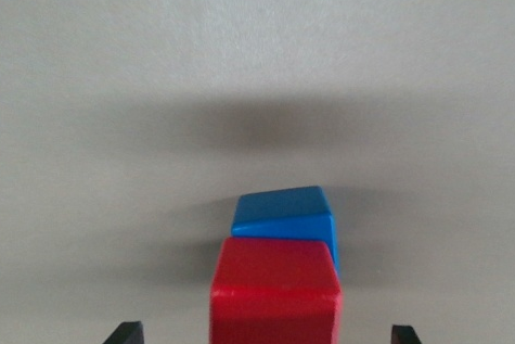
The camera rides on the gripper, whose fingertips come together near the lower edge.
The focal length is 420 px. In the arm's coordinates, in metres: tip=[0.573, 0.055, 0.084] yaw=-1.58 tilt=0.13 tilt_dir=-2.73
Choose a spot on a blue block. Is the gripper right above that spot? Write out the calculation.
Blue block: at (287, 213)
Going straight down, the gripper lands at: (271, 333)
Offset right in the picture ≈ 0.009 m
Offset up in the picture ≈ 0.032 m
Picture right, in the arm's axes = (cos(yaw), sin(yaw)) = (cos(-1.58), sin(-1.58)) = (-0.009, -1.000)
Picture up, in the arm's axes = (-sin(yaw), cos(yaw)) = (1.000, -0.009)
Move = offset right * picture right + offset up * picture up = 0.009 * (-0.009, -1.000) + 0.032 * (1.000, -0.009) = (0.032, -0.009) m
Goal = tip + move = (0.573, 0.055) + (0.032, -0.009) = (0.605, 0.046) m
Distance to move = sqrt(0.032^2 + (-0.009)^2) = 0.033 m
Lined up (within 0.02 m)? 0.033 >= 0.02, so no
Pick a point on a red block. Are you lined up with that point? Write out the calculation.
Red block: at (274, 317)
Going straight down, the gripper lands at: (271, 333)
Offset right in the picture ≈ 0.002 m
Offset up in the picture ≈ 0.012 m
Picture right, in the arm's axes = (cos(yaw), sin(yaw)) = (cos(-1.58), sin(-1.58)) = (-0.009, -1.000)
Picture up, in the arm's axes = (-sin(yaw), cos(yaw)) = (1.000, -0.009)
Move = offset right * picture right + offset up * picture up = 0.002 * (-0.009, -1.000) + 0.012 * (1.000, -0.009) = (0.012, -0.002) m
Goal = tip + move = (0.573, 0.055) + (0.012, -0.002) = (0.585, 0.053) m
Distance to move = sqrt(0.012^2 + (-0.002)^2) = 0.012 m
Lined up (within 0.02 m)? 0.012 < 0.02, so yes
